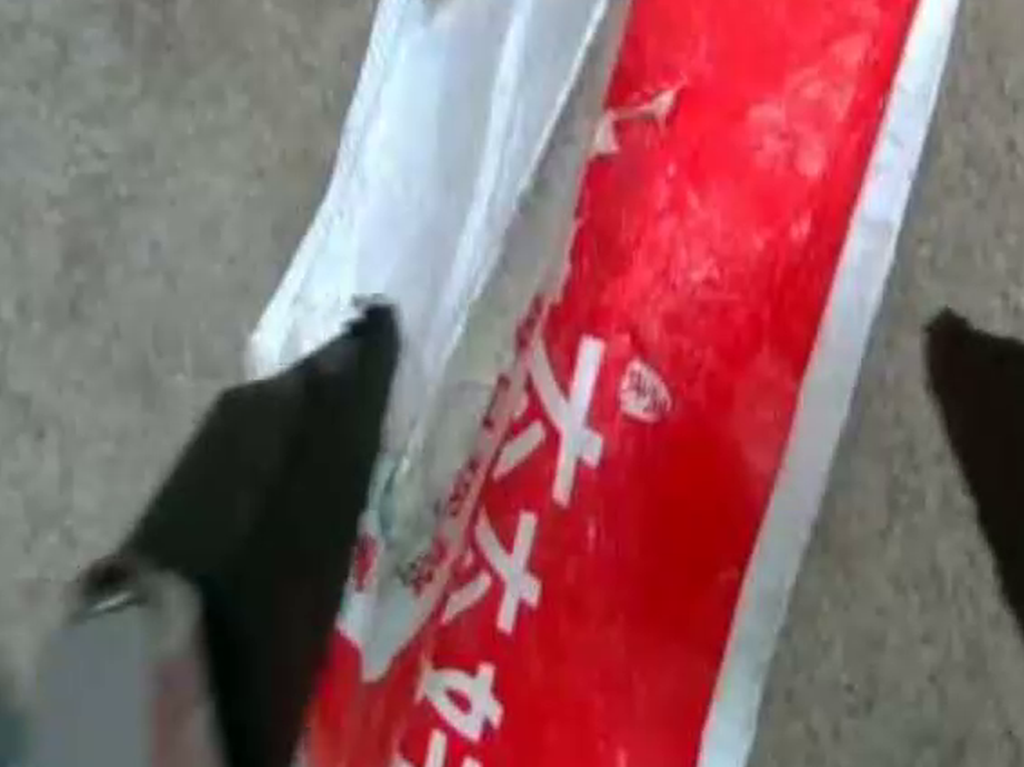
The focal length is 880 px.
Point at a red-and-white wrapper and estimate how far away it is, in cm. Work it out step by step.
Position in the image: (673, 328)
Endpoints: (302, 239), (852, 394)
Apparent span = sqrt((852 - 302)**2 + (394 - 239)**2) = 571 px
Physical span ~ 9.8 cm
Distance = focal length * physical span / apparent span = 880 * 9.8 / 571 = 15.1 cm
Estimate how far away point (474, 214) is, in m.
0.14
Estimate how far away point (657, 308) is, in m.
0.15
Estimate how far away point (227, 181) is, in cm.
16.5
